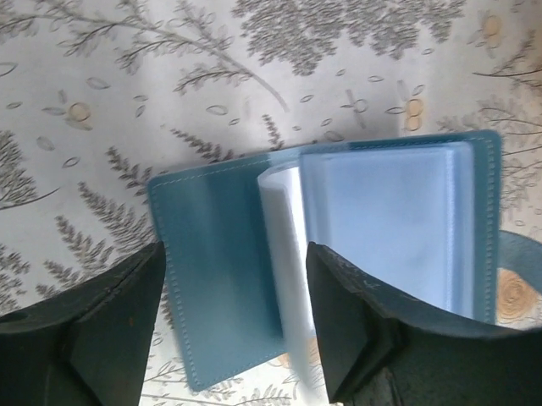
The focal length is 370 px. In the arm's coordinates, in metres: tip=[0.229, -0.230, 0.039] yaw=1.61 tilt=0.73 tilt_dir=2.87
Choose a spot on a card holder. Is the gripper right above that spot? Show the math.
Card holder: pixel (205, 199)
Going straight down, the gripper lands at: (224, 237)
Gap right in the image ~ -0.009 m
Gap up in the image ~ 0.018 m
Image right, in the arm's axes = (cos(yaw), sin(yaw)) = (cos(1.61), sin(1.61)) = (-0.039, 0.999)
Image up, in the arm's axes = (-sin(yaw), cos(yaw)) = (-0.999, -0.039)
Move = gap right * image right + gap up * image up = -0.009 * (-0.039, 0.999) + 0.018 * (-0.999, -0.039) = (-0.018, -0.010) m
Goal = tip + move = (0.229, -0.230) + (-0.018, -0.010) = (0.211, -0.240) m
Distance to move = sqrt((-0.018)**2 + (-0.010)**2) = 0.021 m
Lined up (within 0.02 m)? 0.021 >= 0.02, so no
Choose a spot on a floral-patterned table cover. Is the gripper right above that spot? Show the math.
Floral-patterned table cover: pixel (58, 97)
Going straight down, the gripper lands at: (224, 237)
Gap right in the image ~ -0.069 m
Gap up in the image ~ 0.063 m
Image right, in the arm's axes = (cos(yaw), sin(yaw)) = (cos(1.61), sin(1.61)) = (-0.039, 0.999)
Image up, in the arm's axes = (-sin(yaw), cos(yaw)) = (-0.999, -0.039)
Move = gap right * image right + gap up * image up = -0.069 * (-0.039, 0.999) + 0.063 * (-0.999, -0.039) = (-0.060, -0.071) m
Goal = tip + move = (0.229, -0.230) + (-0.060, -0.071) = (0.169, -0.301) m
Distance to move = sqrt((-0.060)**2 + (-0.071)**2) = 0.093 m
Lined up (within 0.02 m)? 0.093 >= 0.02, so no
